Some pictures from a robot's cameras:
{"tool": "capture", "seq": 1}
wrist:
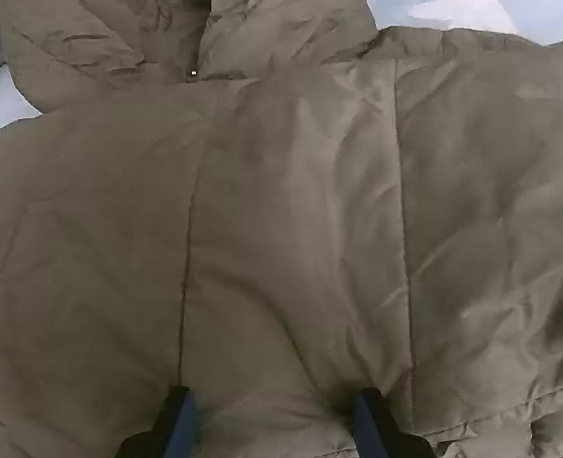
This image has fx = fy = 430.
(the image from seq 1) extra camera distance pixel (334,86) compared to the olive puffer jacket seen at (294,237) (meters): 0.024
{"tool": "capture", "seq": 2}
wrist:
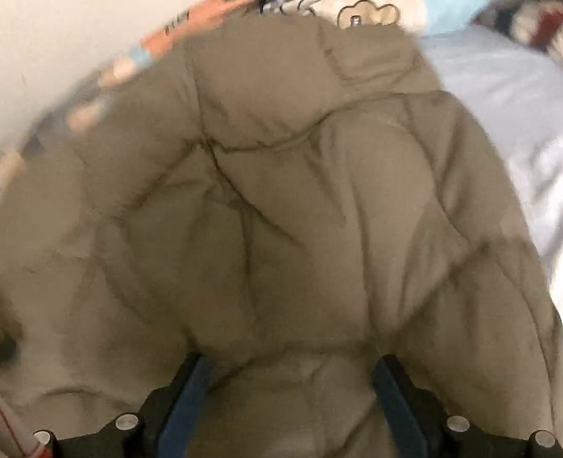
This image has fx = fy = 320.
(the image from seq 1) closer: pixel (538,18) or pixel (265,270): pixel (265,270)
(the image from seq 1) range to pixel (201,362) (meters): 0.119
